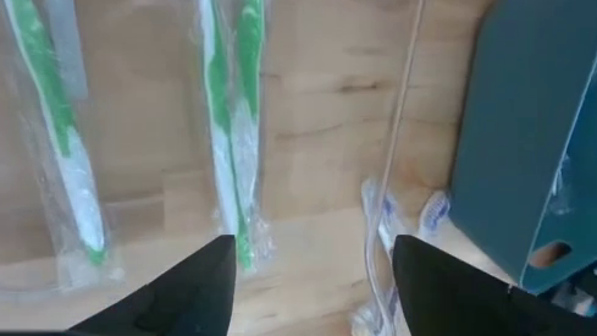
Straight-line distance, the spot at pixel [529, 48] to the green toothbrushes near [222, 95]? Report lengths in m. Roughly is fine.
~0.17 m.
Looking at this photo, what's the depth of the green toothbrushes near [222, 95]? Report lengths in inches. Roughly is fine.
~8 in.
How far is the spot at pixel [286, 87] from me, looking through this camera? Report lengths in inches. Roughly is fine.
~8 in.
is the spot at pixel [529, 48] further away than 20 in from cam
No.
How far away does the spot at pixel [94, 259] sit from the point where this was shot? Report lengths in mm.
~188 mm.
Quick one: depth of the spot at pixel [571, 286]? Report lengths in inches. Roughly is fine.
~19 in.
